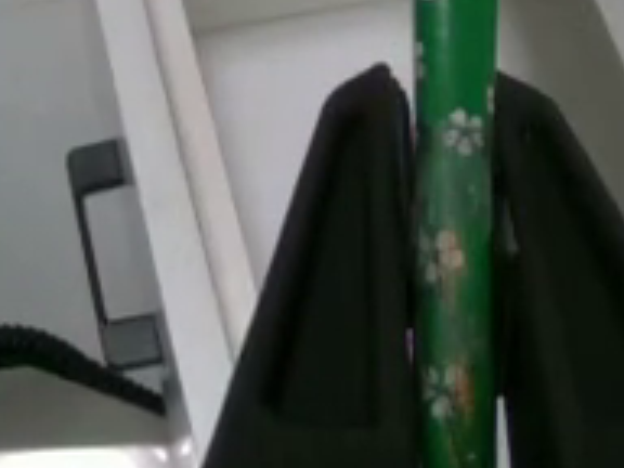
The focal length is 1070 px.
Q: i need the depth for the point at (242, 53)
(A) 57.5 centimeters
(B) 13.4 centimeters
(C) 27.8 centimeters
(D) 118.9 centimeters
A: A
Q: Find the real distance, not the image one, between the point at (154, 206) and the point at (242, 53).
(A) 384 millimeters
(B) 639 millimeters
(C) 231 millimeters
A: C
